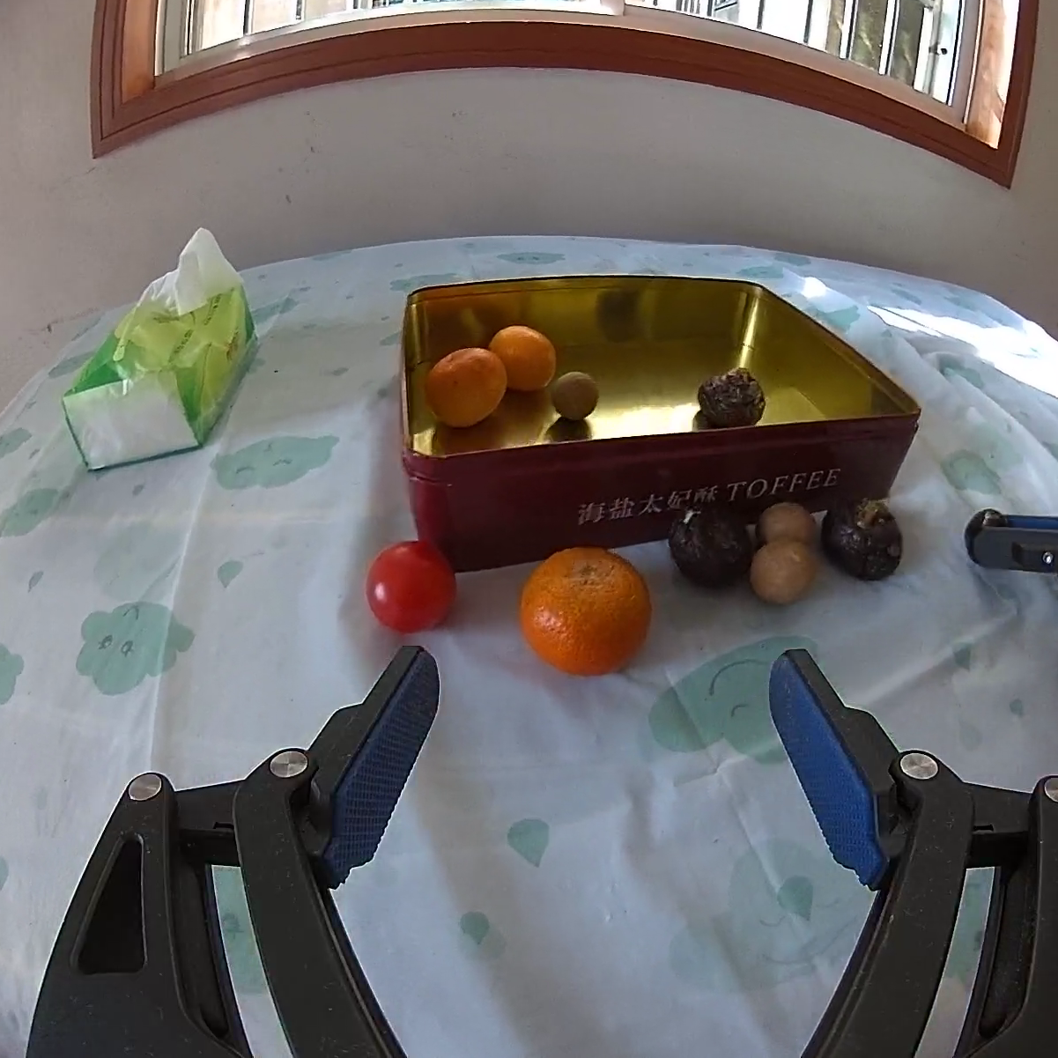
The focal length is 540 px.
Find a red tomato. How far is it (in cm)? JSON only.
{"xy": [411, 585], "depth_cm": 16.3}
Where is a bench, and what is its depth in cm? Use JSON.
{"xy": [159, 581], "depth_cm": 17.1}
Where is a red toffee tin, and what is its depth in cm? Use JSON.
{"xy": [654, 491], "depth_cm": 20.0}
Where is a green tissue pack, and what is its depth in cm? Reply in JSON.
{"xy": [159, 360], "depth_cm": 21.0}
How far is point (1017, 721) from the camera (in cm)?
15.5
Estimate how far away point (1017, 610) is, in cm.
19.9
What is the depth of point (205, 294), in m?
0.252
